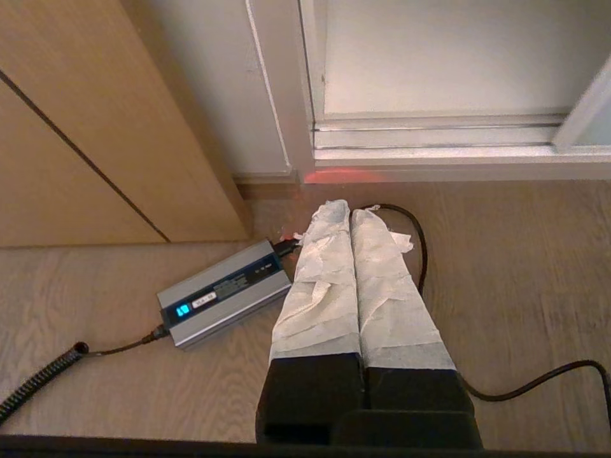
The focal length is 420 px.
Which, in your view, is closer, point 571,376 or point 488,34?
point 571,376

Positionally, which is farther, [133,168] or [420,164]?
[420,164]

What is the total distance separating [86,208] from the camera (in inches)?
26.58

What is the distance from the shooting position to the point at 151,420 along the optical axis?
0.693 metres

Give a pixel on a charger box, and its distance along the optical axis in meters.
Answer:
(226,293), 0.719 meters

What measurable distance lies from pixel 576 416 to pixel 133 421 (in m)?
0.717

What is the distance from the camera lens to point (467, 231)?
0.779m

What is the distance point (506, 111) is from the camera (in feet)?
2.581

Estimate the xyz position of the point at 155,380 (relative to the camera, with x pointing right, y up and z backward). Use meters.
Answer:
(-0.263, -0.267, -0.719)

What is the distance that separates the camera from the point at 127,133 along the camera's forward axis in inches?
19.84

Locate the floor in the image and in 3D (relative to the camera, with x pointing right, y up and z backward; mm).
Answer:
(534, 273), at (409, -79, -733)

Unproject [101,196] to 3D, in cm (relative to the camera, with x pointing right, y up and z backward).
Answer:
(-31.7, 5.0, -64.1)

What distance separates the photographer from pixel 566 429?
2.052 feet

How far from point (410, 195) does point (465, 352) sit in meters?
0.311

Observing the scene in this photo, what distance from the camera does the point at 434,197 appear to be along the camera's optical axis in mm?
816

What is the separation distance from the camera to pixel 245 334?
737mm

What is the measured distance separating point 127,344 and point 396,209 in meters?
0.566

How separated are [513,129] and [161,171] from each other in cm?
63.5

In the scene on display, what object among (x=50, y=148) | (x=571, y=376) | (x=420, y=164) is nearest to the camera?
(x=50, y=148)
